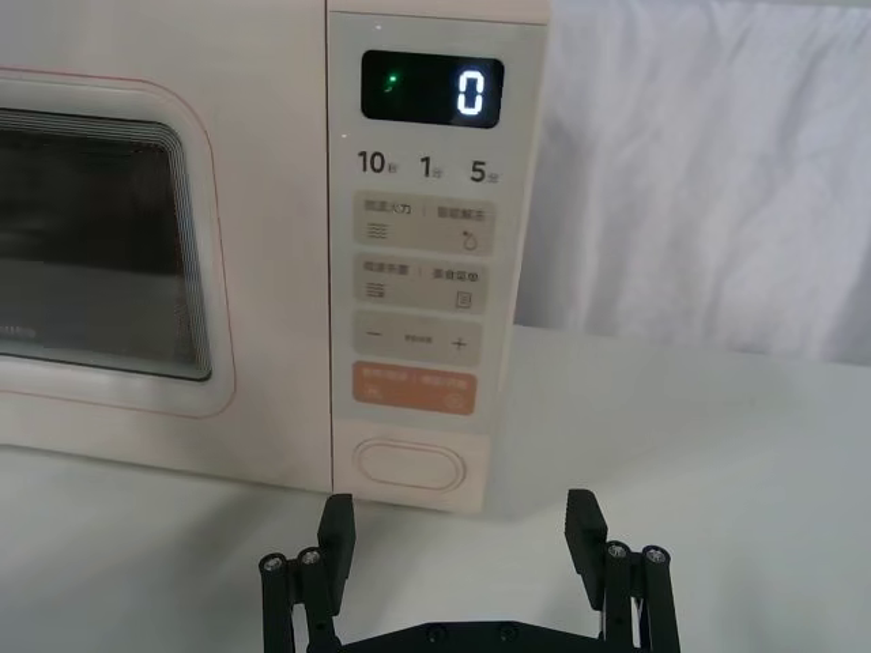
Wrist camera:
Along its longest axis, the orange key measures 5.9 cm.
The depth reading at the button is 27.4 cm.
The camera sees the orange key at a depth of 25.2 cm.
